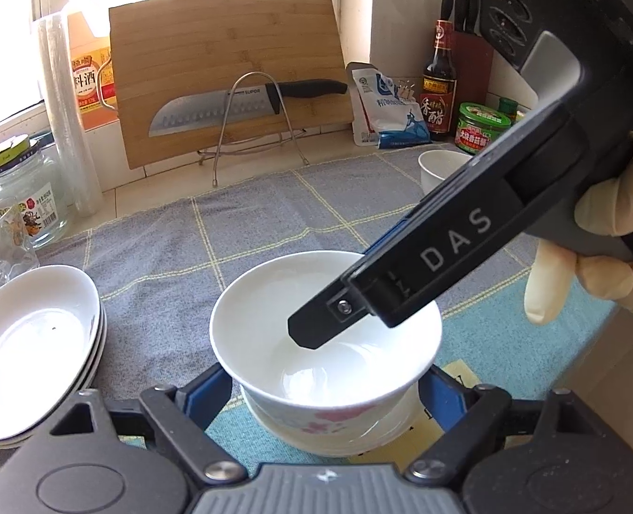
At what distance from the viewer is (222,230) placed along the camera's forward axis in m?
0.38

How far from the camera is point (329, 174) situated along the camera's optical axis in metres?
0.49

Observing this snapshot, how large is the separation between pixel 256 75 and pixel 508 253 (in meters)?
0.41

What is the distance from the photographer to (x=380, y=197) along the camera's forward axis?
1.459 feet

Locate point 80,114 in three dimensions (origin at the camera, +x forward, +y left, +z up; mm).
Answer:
(367, 320, 200)

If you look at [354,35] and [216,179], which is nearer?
[216,179]

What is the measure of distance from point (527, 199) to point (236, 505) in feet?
0.30

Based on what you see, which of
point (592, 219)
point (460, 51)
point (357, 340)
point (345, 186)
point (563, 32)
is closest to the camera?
point (563, 32)

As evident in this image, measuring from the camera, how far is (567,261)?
0.12 metres

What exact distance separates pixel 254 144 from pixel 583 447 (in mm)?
593

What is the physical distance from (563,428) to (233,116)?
488 mm

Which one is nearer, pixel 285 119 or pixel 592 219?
pixel 592 219

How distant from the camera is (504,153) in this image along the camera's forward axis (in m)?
0.07

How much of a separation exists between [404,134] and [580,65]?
20.90 inches

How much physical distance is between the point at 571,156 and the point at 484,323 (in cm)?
23.7

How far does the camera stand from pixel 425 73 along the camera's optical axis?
57.0 cm

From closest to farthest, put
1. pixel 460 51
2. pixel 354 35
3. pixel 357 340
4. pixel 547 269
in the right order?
pixel 547 269 < pixel 357 340 < pixel 460 51 < pixel 354 35

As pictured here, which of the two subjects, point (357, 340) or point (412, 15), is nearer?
point (357, 340)

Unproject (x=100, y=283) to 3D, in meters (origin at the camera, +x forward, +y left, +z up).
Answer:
(0.316, 0.227, -0.024)

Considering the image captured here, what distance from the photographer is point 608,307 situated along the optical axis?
0.941 ft

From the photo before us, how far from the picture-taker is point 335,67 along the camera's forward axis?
506 mm

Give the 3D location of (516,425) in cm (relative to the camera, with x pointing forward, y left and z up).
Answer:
(8.1, -5.8, -4.8)

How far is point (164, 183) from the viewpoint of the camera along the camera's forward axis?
0.49 m
